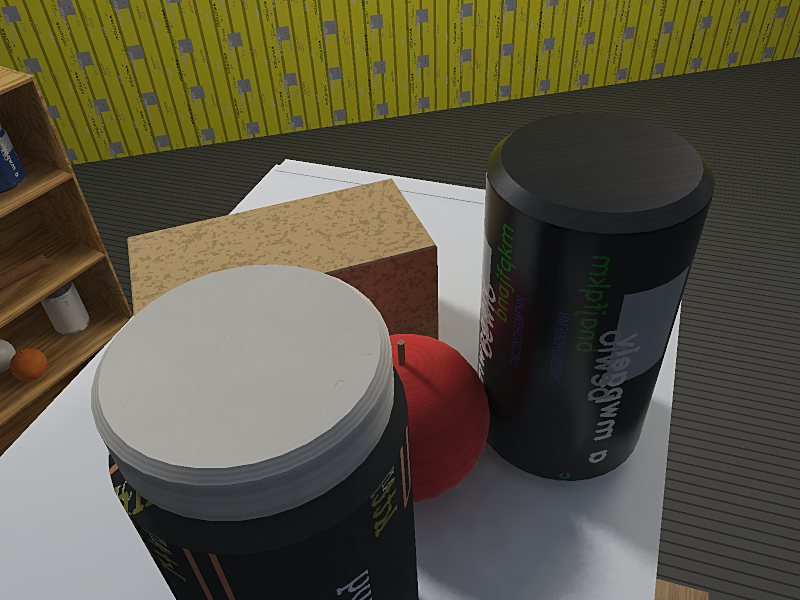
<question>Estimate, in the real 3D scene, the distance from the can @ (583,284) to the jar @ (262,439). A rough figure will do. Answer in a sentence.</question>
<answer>The distance is about 11 centimeters.</answer>
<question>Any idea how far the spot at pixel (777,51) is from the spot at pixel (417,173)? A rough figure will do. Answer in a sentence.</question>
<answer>That's roughly 188 centimeters.</answer>
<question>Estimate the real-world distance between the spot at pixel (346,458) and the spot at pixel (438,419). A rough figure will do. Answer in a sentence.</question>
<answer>I'd say 10 centimeters.</answer>
